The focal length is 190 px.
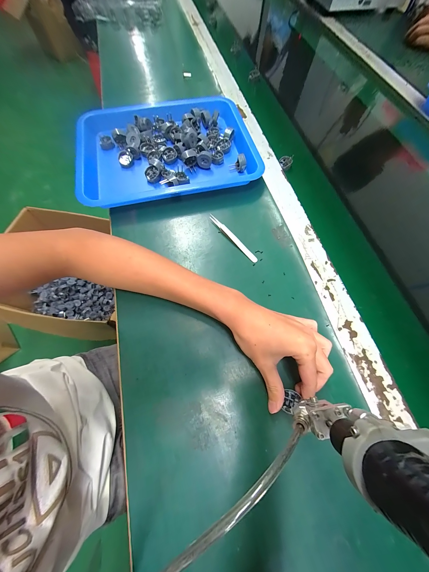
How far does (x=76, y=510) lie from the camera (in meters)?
0.281

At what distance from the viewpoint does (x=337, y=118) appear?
1.074 m

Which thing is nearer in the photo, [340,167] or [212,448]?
[212,448]

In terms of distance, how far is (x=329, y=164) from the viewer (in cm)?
111.2

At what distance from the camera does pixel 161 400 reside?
240 millimetres

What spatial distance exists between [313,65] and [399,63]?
1.004 ft

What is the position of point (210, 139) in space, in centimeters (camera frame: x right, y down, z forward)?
(-0.9, -30.8, 40.5)

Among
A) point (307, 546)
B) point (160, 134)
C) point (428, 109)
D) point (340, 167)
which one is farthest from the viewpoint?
point (340, 167)

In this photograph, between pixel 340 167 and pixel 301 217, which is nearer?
pixel 301 217

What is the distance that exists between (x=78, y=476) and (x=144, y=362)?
234mm

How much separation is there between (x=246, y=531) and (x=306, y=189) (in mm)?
542

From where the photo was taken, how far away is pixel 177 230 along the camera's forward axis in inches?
13.01

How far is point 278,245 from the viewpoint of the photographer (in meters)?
0.319

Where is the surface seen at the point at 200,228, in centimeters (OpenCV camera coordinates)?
(-2.5, -10.0, 33.5)

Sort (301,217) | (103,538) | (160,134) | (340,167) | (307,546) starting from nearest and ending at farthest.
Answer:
(307,546)
(301,217)
(160,134)
(103,538)
(340,167)

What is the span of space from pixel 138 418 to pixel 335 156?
1.431 m

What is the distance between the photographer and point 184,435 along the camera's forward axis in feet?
0.739

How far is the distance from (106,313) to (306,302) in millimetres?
798

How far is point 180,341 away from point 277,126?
697 mm

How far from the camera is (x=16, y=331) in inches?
37.88

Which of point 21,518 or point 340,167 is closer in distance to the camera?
point 21,518

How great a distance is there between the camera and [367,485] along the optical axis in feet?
0.308

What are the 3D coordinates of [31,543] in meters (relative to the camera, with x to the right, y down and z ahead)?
(-0.175, 0.247, 0.185)
